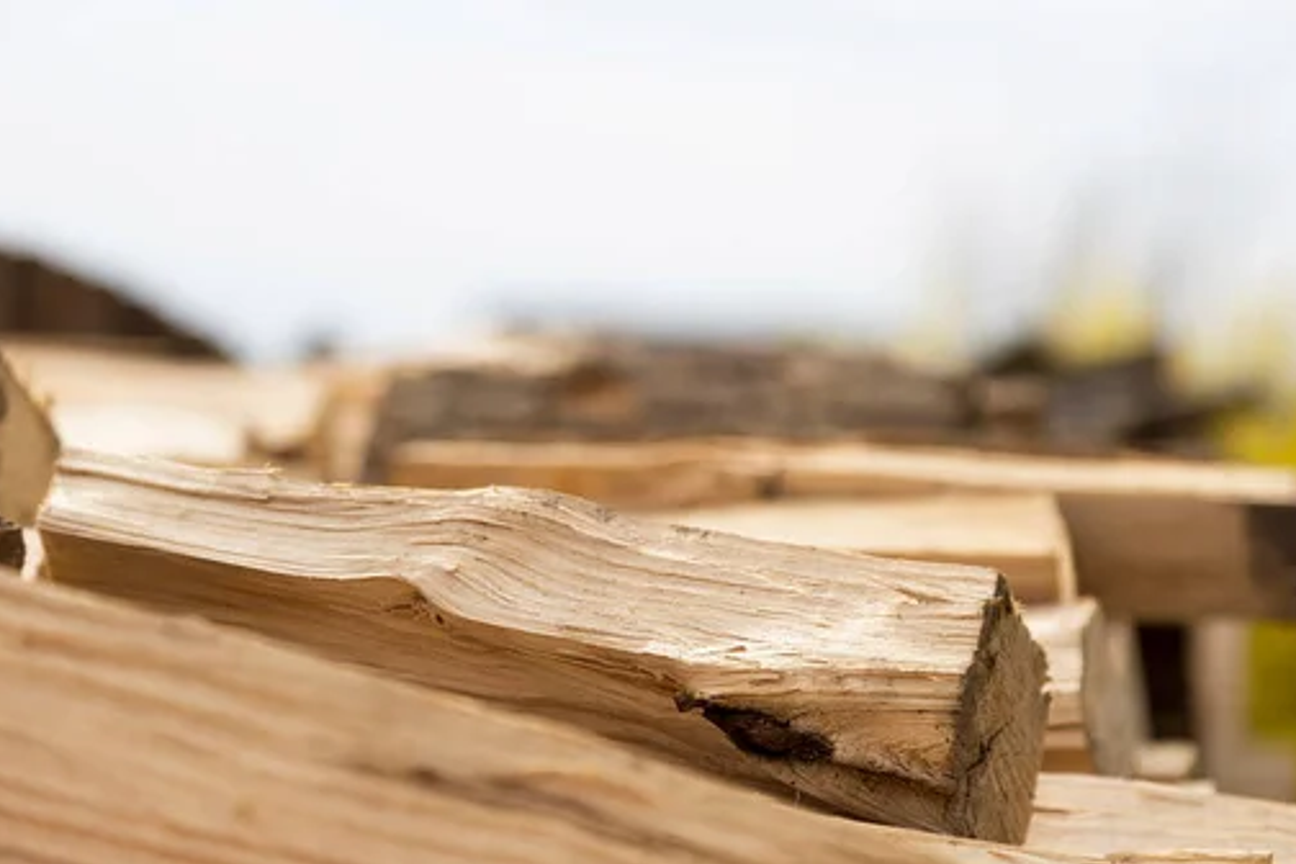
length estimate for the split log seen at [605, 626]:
33 centimeters
